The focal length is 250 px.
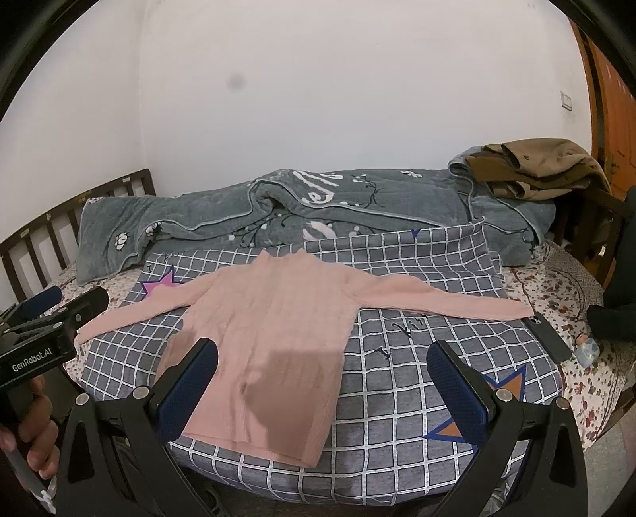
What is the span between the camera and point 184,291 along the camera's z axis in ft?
1.764

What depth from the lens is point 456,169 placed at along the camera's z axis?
0.613m

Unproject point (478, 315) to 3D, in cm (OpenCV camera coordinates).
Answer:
(30.6, 8.6, 40.5)

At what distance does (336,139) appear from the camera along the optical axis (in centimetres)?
89.6

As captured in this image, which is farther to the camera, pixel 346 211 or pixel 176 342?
pixel 346 211

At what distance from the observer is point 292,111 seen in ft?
2.814

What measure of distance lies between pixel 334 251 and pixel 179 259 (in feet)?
1.515

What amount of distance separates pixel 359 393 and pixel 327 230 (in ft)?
1.525

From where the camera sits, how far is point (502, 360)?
296mm

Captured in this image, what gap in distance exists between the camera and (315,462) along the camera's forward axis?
23.6 centimetres

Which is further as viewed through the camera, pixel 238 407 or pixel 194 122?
pixel 194 122

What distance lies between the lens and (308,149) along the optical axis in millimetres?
935

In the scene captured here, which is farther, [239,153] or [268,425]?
[239,153]

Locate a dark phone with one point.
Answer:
(549, 338)

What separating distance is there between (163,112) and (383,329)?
140.0 centimetres

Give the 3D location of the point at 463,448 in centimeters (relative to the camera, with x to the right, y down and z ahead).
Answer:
(18.4, 23.0, 21.7)

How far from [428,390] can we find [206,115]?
1.283 m

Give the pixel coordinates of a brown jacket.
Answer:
(537,163)

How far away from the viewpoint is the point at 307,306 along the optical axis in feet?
1.574
